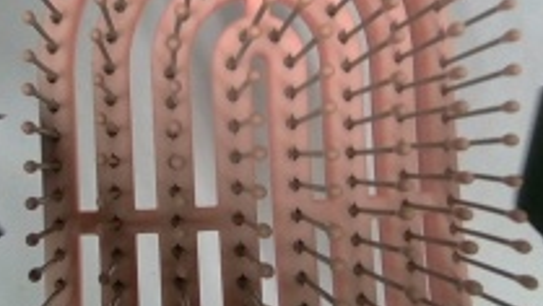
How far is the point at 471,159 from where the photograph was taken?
16.7 centimetres

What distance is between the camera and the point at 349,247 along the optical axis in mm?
89

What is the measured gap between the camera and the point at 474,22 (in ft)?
0.500

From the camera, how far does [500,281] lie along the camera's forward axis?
0.585ft

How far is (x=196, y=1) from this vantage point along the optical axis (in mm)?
84

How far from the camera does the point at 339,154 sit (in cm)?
8.7

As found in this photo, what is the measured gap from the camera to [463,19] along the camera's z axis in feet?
0.505

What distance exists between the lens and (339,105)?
8.6 cm
